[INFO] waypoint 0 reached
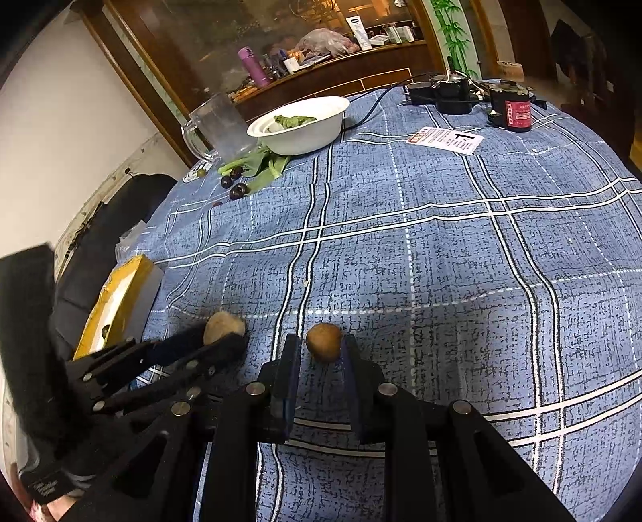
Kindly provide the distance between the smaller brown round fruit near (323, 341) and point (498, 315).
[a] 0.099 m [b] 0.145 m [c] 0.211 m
[a] 0.099 m
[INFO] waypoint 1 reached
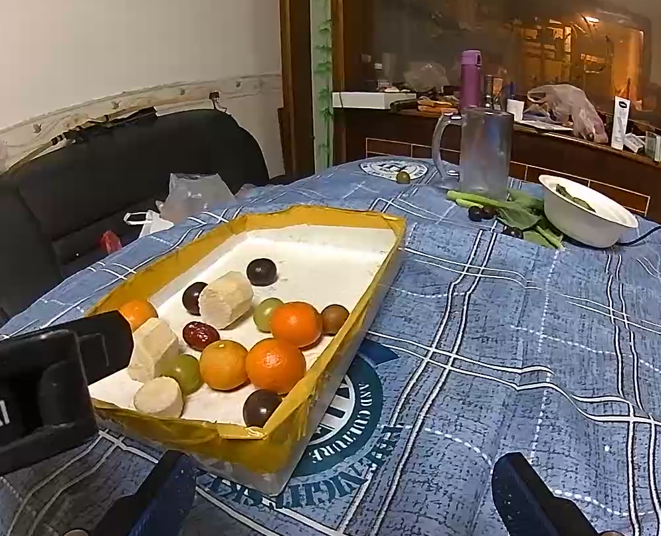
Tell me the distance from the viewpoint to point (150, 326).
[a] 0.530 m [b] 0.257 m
[b] 0.257 m
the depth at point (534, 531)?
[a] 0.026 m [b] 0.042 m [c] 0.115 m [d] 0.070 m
[d] 0.070 m
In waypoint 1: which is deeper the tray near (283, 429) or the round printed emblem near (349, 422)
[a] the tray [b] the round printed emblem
[b] the round printed emblem
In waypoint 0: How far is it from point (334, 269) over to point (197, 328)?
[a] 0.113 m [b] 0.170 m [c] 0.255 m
[a] 0.113 m
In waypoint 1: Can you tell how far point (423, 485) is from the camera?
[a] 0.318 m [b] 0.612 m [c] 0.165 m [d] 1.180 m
[c] 0.165 m
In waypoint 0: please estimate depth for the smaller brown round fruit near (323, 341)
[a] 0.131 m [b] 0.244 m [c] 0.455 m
[a] 0.131 m
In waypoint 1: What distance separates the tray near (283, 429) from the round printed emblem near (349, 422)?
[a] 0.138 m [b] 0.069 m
[b] 0.069 m
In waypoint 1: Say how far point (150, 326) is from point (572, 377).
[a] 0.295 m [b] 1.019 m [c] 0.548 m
[a] 0.295 m
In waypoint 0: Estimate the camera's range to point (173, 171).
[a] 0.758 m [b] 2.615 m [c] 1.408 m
[c] 1.408 m
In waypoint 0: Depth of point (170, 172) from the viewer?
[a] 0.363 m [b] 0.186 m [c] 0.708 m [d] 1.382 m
[d] 1.382 m
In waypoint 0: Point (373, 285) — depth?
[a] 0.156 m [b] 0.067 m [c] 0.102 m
[a] 0.156 m
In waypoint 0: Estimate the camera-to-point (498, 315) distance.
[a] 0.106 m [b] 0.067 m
[a] 0.106 m
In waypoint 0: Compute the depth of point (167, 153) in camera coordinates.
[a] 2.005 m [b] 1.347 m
[b] 1.347 m
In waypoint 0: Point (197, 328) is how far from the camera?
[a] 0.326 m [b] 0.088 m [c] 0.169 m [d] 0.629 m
[c] 0.169 m
